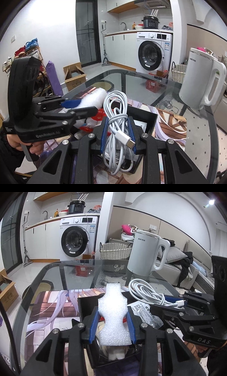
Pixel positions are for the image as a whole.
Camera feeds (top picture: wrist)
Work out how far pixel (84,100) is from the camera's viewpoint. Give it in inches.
Maybe 6.5 in.
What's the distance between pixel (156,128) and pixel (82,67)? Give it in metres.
Just about 2.330 m.
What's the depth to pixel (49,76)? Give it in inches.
Its depth is about 36.3 in.
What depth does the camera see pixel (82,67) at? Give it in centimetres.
209.4 cm, roughly.
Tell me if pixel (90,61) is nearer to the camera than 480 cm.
Yep
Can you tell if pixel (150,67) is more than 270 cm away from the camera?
Nope
